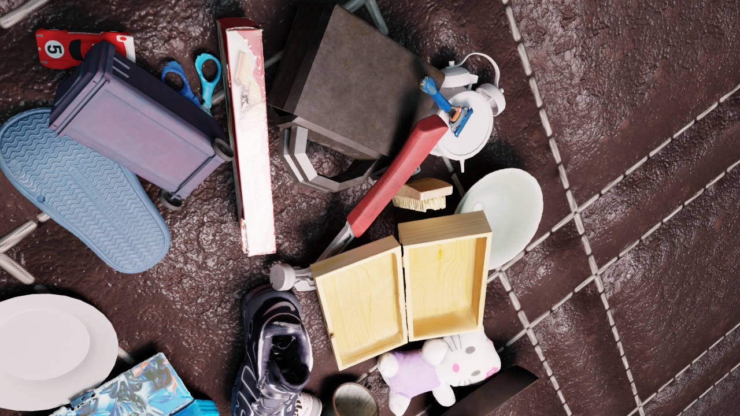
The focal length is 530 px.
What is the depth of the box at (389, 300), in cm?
78.9
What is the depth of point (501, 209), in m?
0.798
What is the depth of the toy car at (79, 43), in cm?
54.9
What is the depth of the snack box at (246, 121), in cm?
62.6
